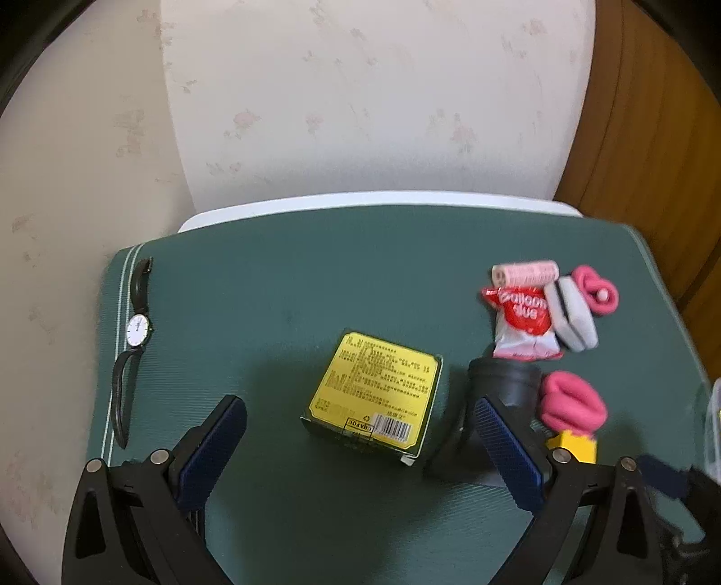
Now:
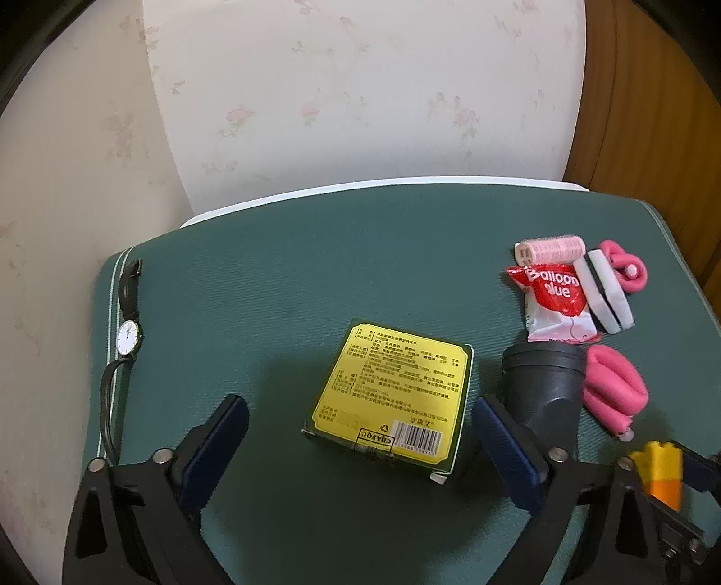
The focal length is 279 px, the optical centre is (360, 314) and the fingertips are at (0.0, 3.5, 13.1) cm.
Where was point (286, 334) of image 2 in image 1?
[286, 337]
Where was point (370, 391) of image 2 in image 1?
[357, 389]
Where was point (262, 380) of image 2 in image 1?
[261, 378]
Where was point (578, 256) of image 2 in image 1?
[550, 280]
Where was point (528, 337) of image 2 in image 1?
[494, 351]
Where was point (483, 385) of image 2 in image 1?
[452, 389]
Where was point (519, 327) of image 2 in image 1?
[488, 341]
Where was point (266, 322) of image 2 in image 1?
[268, 326]
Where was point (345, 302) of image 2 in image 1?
[338, 312]
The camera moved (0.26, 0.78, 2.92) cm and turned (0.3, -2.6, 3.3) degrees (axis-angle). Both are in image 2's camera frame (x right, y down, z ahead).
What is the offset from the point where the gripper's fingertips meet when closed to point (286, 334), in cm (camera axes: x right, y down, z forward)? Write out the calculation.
In image 1: (286, 337)
Lens distortion: small
Without the rotation = (286, 337) rotated by (-0.3, 2.6, -3.3) degrees = (301, 342)
Parallax in x = 301 − 286 = 15 px
Pixels from centre = 301 − 360 = -59 px
Depth = (focal length × move right − pixels from centre × move ahead) ÷ parallax = (279 × 0.26 − (-59) × 2.92) ÷ 15 = (72.54 − (-172.28)) ÷ 15 = 244.82 ÷ 15 = 16.3 cm
Right of the camera ≈ -4.5 cm
Down from the camera ≈ 1.2 cm
Offset = (right, down, depth) − fingertips = (-4.5, 1.2, 16.3) − (0.0, 3.5, 13.1) = (-4.5, -2.3, 3.2) cm
If I closed now, would that point be between the fingertips? no
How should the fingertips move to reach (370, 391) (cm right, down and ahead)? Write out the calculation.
In image 1: (357, 389)
Lens distortion: small
Without the rotation = (357, 389) rotated by (-0.3, 2.6, -3.3) degrees = (374, 390)
Parallax in x = 374 − 370 = 4 px, too small to triangulate
Depth by eye ≈ 11.6 cm
Right of the camera = (x − centre x) × depth ÷ focal length = (370 − 360) × 11.6 ÷ 279 = 0.4 cm
Down from the camera = (y − centre y) × depth ÷ focal length = (391 − 314) × 11.6 ÷ 279 = 3.2 cm
Offset = (right, down, depth) − fingertips = (0.4, 3.2, 11.6) − (0.0, 3.5, 13.1) = (0.4, -0.3, -1.5) cm
If I closed now, would that point be between the fingertips? yes
